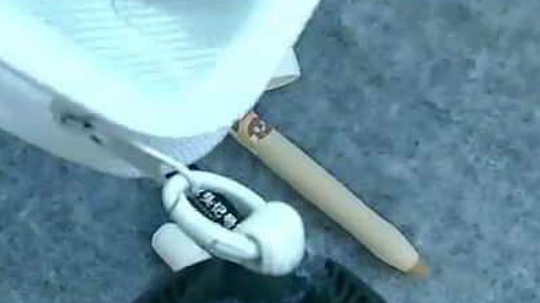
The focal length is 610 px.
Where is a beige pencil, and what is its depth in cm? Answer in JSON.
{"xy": [322, 187], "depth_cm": 20.1}
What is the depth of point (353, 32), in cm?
20.8
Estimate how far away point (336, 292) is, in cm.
11.6
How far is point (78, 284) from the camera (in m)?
0.206
